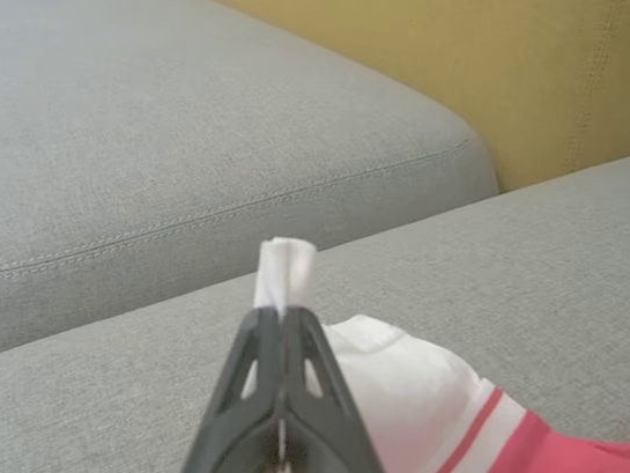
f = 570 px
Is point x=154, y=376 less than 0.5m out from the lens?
yes

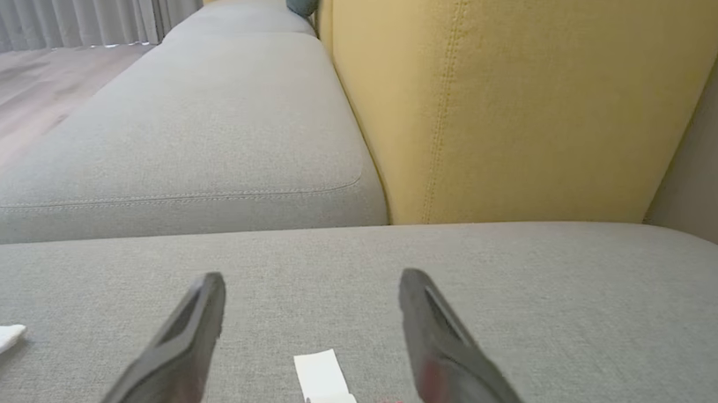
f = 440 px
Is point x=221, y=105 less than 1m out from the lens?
yes

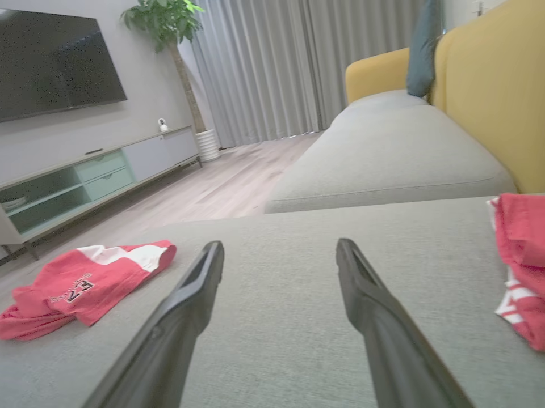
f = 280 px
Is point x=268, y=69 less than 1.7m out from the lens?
no

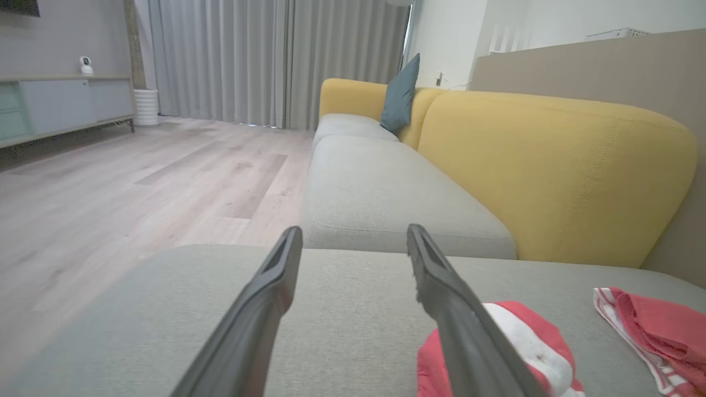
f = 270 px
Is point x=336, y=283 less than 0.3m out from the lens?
no

